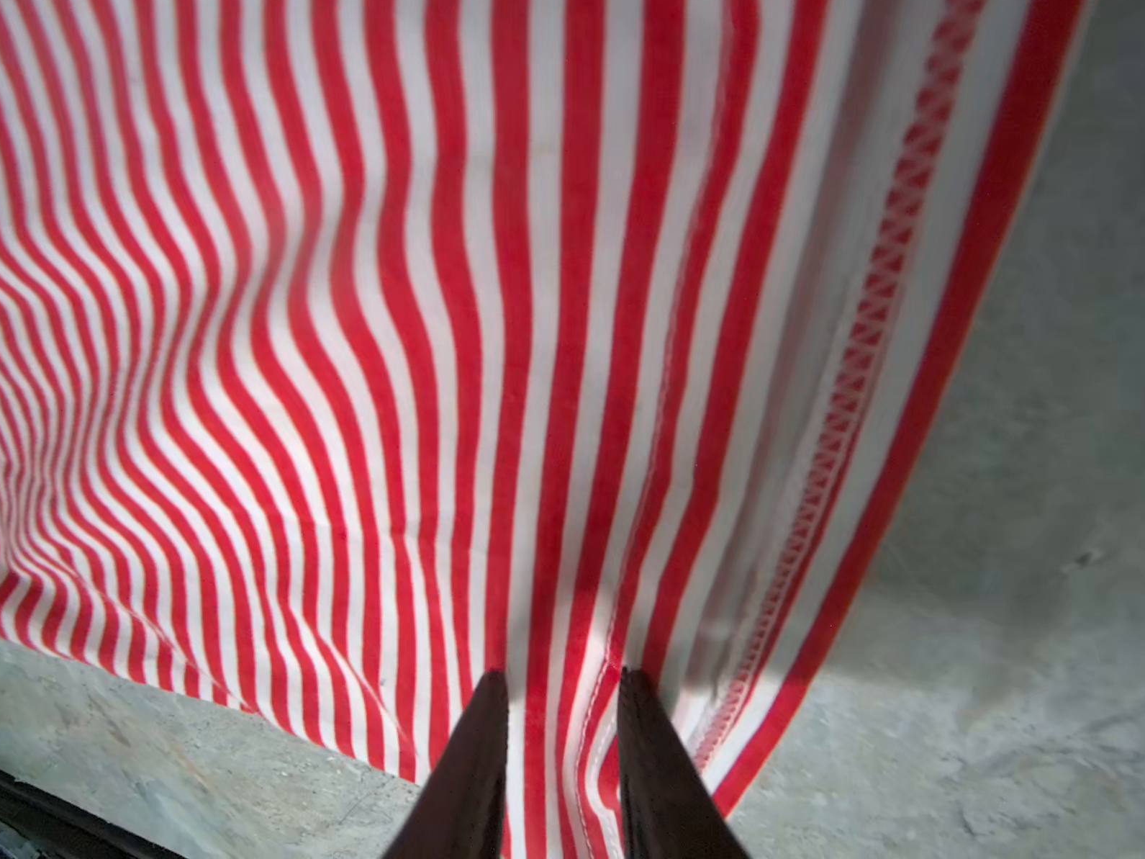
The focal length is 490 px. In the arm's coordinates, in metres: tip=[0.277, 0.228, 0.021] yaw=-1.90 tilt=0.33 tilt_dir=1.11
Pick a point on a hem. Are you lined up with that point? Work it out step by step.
Hem: at (845, 413)
Spot straight below the gripper: (570, 653)
Gap right in the image ≈ 0.041 m
Gap up in the image ≈ 0.055 m
Image right, in the arm's axes = (cos(yaw), sin(yaw)) = (cos(-1.90), sin(-1.90)) = (-0.323, -0.946)
Image up, in the arm's axes = (-sin(yaw), cos(yaw)) = (0.946, -0.323)
Move = gap right * image right + gap up * image up = 0.041 * (-0.323, -0.946) + 0.055 * (0.946, -0.323) = (0.039, -0.057) m
New position = tip + move = (0.277, 0.228) + (0.039, -0.057) = (0.316, 0.171) m
Length of the move = sqrt(0.039^2 + (-0.057)^2) = 0.069 m
Lined up (within 0.02 m)? 0.069 >= 0.02, so no
